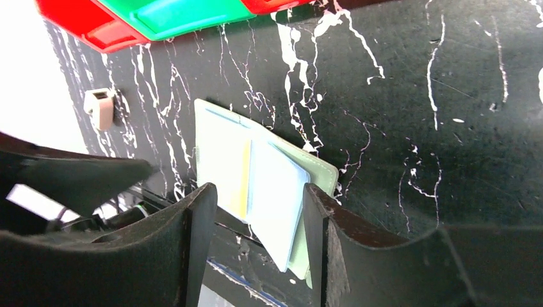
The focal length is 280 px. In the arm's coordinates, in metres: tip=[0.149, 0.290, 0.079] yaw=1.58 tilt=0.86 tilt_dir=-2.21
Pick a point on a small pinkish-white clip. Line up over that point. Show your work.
Small pinkish-white clip: at (98, 97)
Going straight down, the gripper lands at: (317, 157)
Offset right in the picture ≈ -0.368 m
Offset up in the picture ≈ -0.004 m
Picture right, in the arm's axes = (cos(yaw), sin(yaw)) = (cos(1.58), sin(1.58)) = (-0.009, 1.000)
Picture up, in the arm's axes = (-sin(yaw), cos(yaw)) = (-1.000, -0.009)
Move = offset right · picture right + offset up · picture up = -0.368 · (-0.009, 1.000) + (-0.004) · (-1.000, -0.009) = (0.007, -0.368) m
Goal = tip + move = (0.149, 0.290) + (0.007, -0.368) = (0.156, -0.078) m
Distance to move = √(0.007² + (-0.368)²) = 0.368 m
Lined up before the move (within 0.02 m)? 0.368 ≥ 0.02, so no
